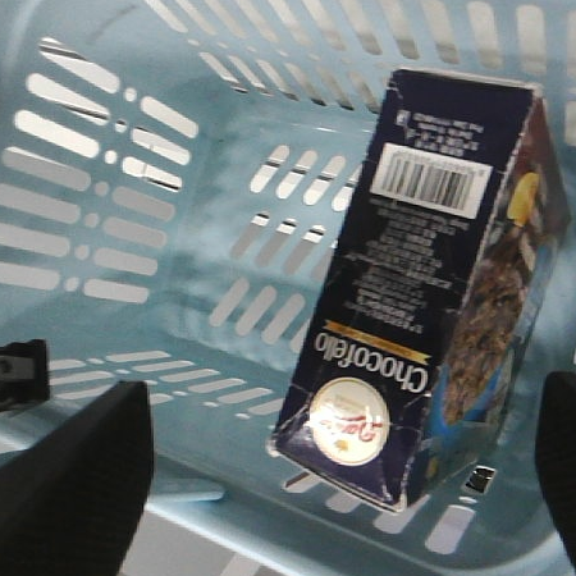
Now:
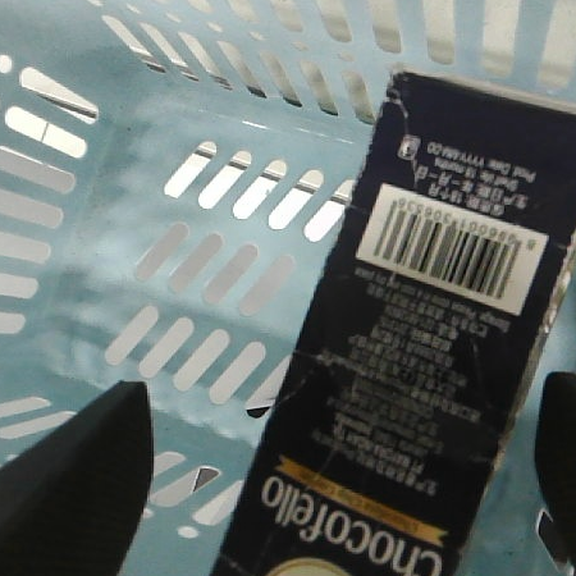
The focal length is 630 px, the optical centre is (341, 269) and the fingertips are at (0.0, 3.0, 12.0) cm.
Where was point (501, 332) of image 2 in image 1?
[463, 230]
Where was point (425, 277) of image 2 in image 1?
[415, 200]
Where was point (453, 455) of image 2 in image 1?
[433, 308]
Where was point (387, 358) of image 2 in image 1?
[391, 253]
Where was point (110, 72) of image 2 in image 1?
[206, 96]
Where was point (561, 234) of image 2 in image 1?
[499, 164]
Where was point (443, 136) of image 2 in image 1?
[424, 108]
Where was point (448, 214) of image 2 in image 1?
[428, 158]
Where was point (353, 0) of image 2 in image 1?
[377, 20]
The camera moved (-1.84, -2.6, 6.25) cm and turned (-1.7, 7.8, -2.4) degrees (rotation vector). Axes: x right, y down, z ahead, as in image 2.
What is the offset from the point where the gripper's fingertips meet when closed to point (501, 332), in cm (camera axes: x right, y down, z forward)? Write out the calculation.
Same point in image 1: (463, 230)
Lens distortion: small
With the camera's turn undone = (463, 230) rotated by (1.7, -7.8, 2.4) degrees = (378, 215)
Shift in x = 378 - 501 = -123 px
Pixels from centre = 378 - 341 = 37 px
Depth = (focal length * move right - pixels from centre * move ahead) / shift = (630 * (-1.84) - 37 * 6.25) / (-123) = (-1159.2 - 231.25) / (-123) = -1390.45 / (-123) = 11.3 cm
Right of the camera = (x - centre x) * depth / focal length = (501 - 341) * 11.3 / 630 = 2.9 cm
Down from the camera = (y - centre y) * depth / focal length = (332 - 269) * 11.3 / 630 = 1.1 cm
From the fingertips = (right, down, depth) - fingertips = (2.9, 1.1, 11.3) - (0.0, 3.0, 12.0) = (2.9, -1.9, -0.7) cm
Between the fingers? no
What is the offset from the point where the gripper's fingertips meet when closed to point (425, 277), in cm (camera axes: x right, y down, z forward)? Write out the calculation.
Same point in image 1: (415, 200)
Lens distortion: small
With the camera's turn undone = (415, 200) rotated by (1.7, -7.8, 2.4) degrees = (332, 183)
Shift in y = 183 - 277 = -94 px
Pixels from centre = 183 - 269 = -86 px
Depth = (focal length * move down - pixels from centre * move ahead) / shift = (630 * (-2.6) - (-86) * 6.25) / (-94) = (-1638 - (-537.5)) / (-94) = -1100.5 / (-94) = 11.7 cm
Right of the camera = (x - centre x) * depth / focal length = (425 - 341) * 11.7 / 630 = 1.6 cm
Down from the camera = (y - centre y) * depth / focal length = (277 - 269) * 11.7 / 630 = 0.1 cm
From the fingertips = (right, down, depth) - fingertips = (1.6, 0.1, 11.7) - (0.0, 3.0, 12.0) = (1.6, -2.9, -0.3) cm
Between the fingers? no
